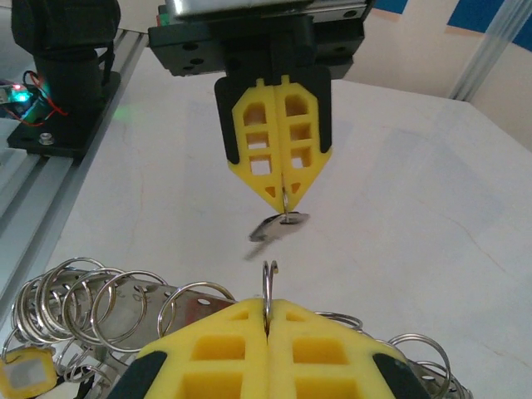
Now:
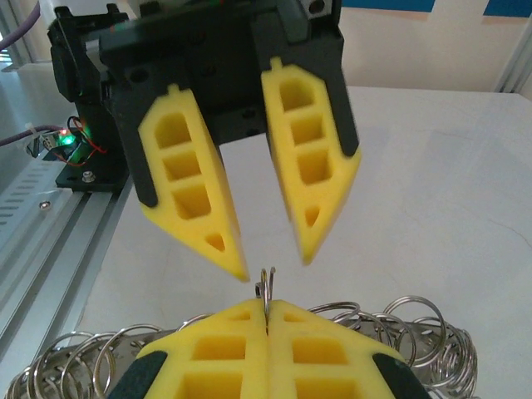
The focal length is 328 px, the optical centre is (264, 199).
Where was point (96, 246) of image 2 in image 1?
[56, 212]
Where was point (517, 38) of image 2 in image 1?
[472, 51]
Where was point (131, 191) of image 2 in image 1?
[95, 158]
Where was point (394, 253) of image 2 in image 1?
[355, 237]
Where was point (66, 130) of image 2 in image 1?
[19, 86]
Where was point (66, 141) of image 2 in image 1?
[19, 98]
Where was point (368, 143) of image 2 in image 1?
[336, 134]
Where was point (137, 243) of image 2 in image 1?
[101, 212]
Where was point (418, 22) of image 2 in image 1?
[389, 22]
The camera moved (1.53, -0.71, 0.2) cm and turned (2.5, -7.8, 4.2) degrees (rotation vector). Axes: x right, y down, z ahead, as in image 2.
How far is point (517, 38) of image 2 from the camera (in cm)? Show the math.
Match in image 1: (472, 51)
Lens distortion: small
With the camera's turn undone = (472, 51) rotated by (-2.5, 7.8, -4.2) degrees = (523, 36)
Disparity in x = 523 - 517 = 6 px, too small to triangulate
Depth by eye ≈ 67.3 cm
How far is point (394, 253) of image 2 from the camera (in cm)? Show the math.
Match in image 1: (355, 237)
Lens distortion: small
With the camera's turn undone = (355, 237) rotated by (-2.5, 7.8, -4.2) degrees = (409, 245)
Disparity in x = 409 - 394 = 15 px
Pixels from centre = 409 - 264 = 145 px
Depth = (focal length * move right - pixels from centre * move ahead) / disparity = (328 * 1.53 - 145 * 0.2) / 15 = (501.84 - 29) / 15 = 472.84 / 15 = 31.5 cm
